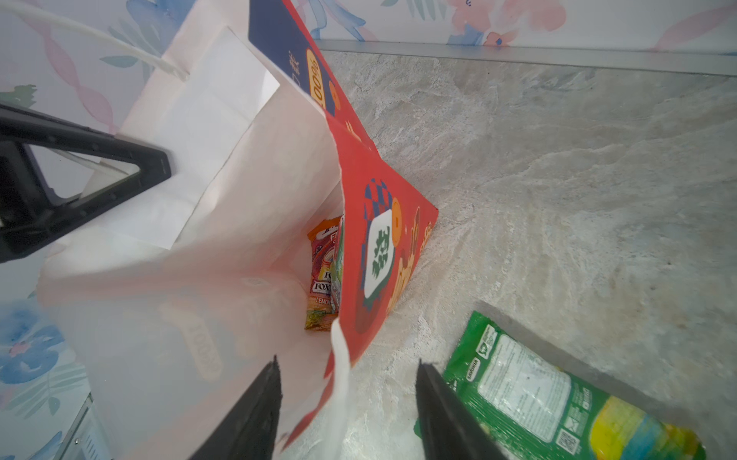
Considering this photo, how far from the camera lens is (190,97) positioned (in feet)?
0.491

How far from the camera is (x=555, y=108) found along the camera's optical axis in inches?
11.88

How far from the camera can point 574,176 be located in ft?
0.906

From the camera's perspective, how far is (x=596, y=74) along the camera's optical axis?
29.3 cm

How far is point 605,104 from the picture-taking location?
0.926 feet

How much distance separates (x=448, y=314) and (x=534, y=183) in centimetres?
16.8

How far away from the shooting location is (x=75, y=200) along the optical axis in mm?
145

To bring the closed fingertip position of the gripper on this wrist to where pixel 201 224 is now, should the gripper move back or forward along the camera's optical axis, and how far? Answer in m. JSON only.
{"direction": "forward", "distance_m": 0.101}

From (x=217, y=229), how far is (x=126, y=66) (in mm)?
381

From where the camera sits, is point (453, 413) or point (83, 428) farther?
point (83, 428)

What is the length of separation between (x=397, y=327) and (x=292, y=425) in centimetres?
20.9

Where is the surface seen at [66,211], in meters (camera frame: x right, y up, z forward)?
(-0.148, 0.009, 0.135)

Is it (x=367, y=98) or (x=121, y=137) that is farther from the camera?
(x=367, y=98)

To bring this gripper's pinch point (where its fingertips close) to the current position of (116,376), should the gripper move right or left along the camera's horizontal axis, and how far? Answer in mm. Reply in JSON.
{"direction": "left", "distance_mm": 129}

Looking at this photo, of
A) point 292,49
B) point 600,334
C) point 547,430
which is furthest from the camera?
point 600,334

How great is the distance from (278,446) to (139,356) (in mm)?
146

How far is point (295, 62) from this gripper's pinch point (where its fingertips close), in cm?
14.9

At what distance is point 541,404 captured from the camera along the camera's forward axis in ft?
0.708

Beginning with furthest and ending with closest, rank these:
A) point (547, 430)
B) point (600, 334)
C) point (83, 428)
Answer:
point (83, 428) → point (600, 334) → point (547, 430)

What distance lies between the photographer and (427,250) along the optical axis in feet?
1.046

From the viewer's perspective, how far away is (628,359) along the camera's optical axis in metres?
0.224

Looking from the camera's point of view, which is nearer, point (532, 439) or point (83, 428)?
point (532, 439)

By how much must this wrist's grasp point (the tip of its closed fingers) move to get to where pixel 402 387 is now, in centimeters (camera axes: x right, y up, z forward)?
(6.1, -11.5, 19.5)

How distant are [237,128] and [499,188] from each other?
0.933 ft

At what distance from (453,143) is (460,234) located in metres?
0.117

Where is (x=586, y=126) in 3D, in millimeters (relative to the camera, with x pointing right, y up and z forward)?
(261, 106, 284)

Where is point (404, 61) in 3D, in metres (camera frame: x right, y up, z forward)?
(0.089, 0.252, 0.412)
